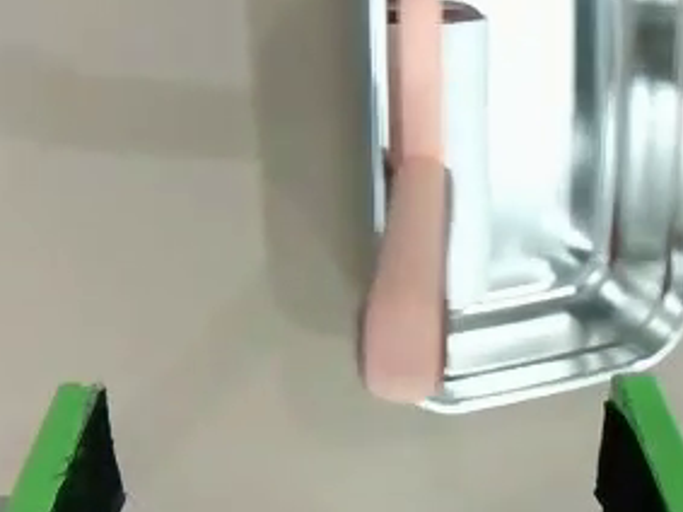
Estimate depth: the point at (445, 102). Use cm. ~27.5 cm.
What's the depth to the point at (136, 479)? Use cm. ~34.7 cm.
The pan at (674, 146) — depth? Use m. ~0.313 m.
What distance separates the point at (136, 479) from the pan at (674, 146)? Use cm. ~25.0 cm.
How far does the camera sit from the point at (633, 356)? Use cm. ~32.4 cm.
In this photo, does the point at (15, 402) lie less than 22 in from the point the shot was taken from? Yes.
